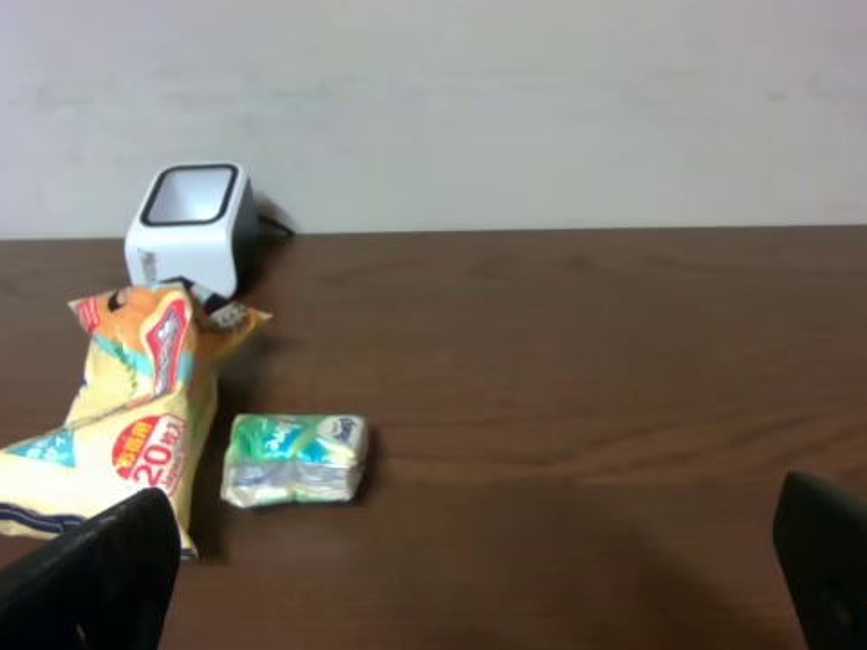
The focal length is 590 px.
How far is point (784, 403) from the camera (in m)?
0.375
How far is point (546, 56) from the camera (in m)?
0.535
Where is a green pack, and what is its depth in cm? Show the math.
Location: (297, 459)
Opposite edges: (225, 460), (366, 463)
Size in the image = sqrt((366 - 225)**2 + (463 - 460)**2) = 141 px
Actual size ~ 7.0 cm
Distance = focal length * actual size / size in the image = 590 * 7.0 / 141 = 29.3 cm
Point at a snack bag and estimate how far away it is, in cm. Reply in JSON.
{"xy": [109, 416], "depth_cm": 28.5}
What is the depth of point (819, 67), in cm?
54.0
